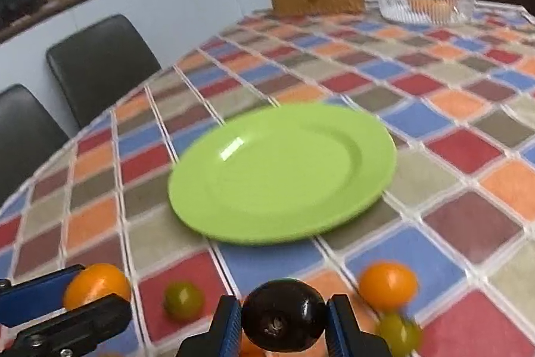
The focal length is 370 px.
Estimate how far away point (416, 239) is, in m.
0.27
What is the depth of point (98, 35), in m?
1.01
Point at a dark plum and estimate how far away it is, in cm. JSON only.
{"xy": [284, 317], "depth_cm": 10.9}
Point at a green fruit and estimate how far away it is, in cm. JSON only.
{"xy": [183, 299], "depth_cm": 23.8}
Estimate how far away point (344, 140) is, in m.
0.37
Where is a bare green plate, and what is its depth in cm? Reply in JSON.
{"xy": [284, 174], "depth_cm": 35.2}
